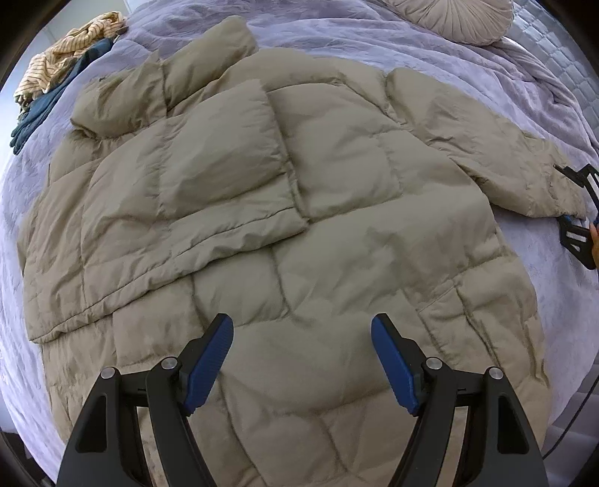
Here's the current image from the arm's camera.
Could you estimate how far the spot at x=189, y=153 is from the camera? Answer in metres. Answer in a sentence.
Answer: Measured from the camera, the spot at x=189, y=153 is 0.177 meters away.
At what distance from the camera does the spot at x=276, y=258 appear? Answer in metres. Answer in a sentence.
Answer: The spot at x=276, y=258 appears at a camera distance of 0.153 meters.
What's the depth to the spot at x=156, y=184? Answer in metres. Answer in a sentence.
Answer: The spot at x=156, y=184 sits 0.172 meters from the camera.
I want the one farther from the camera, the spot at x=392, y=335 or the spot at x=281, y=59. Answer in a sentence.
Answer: Between the spot at x=392, y=335 and the spot at x=281, y=59, the greater distance from the camera belongs to the spot at x=281, y=59.
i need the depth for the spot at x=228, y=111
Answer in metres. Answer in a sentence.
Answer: Relative to the camera, the spot at x=228, y=111 sits at a depth of 0.175 meters.
